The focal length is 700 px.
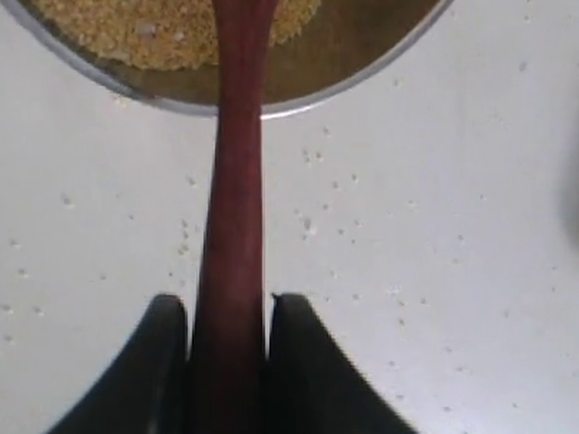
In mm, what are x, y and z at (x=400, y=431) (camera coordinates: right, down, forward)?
(12, 23, 81)

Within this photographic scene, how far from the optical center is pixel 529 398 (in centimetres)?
38.2

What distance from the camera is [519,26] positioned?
0.938 ft

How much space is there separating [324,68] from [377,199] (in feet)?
0.37

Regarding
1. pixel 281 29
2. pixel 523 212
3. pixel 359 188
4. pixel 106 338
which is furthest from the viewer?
pixel 523 212

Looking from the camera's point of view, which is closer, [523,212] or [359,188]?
[359,188]

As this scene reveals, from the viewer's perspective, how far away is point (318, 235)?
0.897 feet

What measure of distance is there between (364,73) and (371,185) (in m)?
0.10

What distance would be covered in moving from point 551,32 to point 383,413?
0.25 metres

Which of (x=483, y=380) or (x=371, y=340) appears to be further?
(x=483, y=380)

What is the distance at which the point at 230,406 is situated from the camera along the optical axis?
0.323ft

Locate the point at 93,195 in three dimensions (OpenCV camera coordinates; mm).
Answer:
(-62, -7, 220)

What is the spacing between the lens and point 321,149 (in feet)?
0.85

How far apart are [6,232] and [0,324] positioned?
0.102ft

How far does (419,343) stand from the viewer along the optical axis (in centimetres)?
32.5

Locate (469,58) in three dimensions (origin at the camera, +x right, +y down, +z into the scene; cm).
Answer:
(7.0, -6.2, 27.9)

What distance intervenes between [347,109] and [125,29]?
0.12m

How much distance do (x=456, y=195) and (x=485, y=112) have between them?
0.04m

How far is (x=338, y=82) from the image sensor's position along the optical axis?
0.568 ft

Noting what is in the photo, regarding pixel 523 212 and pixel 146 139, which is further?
pixel 523 212

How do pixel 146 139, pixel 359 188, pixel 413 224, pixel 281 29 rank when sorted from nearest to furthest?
pixel 281 29
pixel 146 139
pixel 359 188
pixel 413 224

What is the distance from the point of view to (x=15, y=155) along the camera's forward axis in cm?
20.3

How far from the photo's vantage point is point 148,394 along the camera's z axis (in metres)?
0.09
